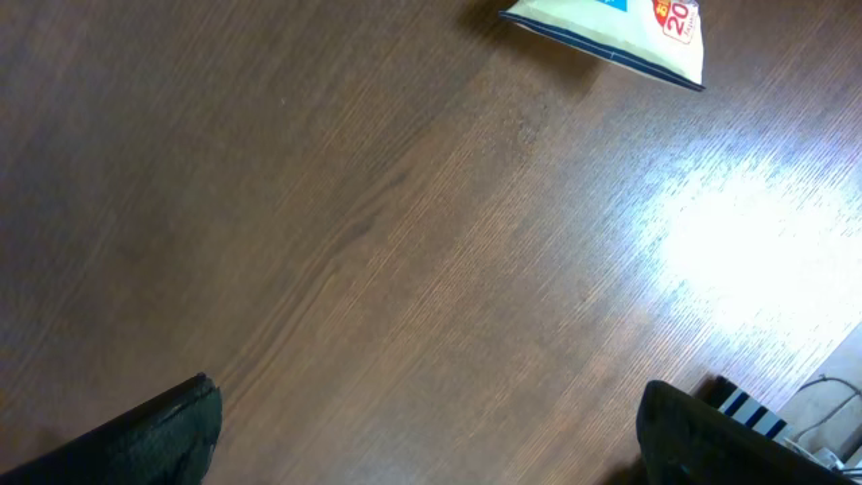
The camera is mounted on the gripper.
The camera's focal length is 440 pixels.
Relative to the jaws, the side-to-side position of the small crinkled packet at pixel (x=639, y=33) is 13.2 cm right.
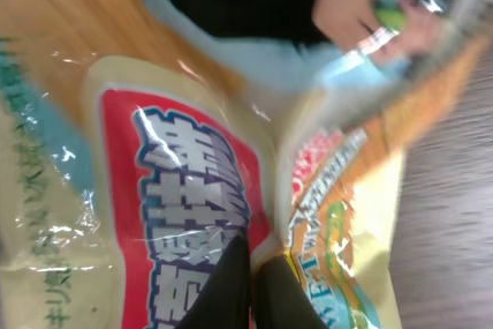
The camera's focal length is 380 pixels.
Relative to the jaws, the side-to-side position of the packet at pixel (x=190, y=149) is 1.8 cm left.
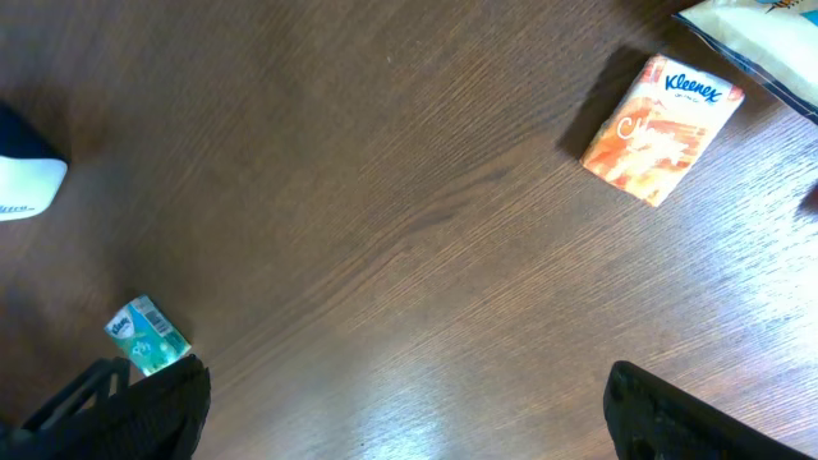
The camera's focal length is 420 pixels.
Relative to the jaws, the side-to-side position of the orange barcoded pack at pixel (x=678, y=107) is 15.3 cm right.
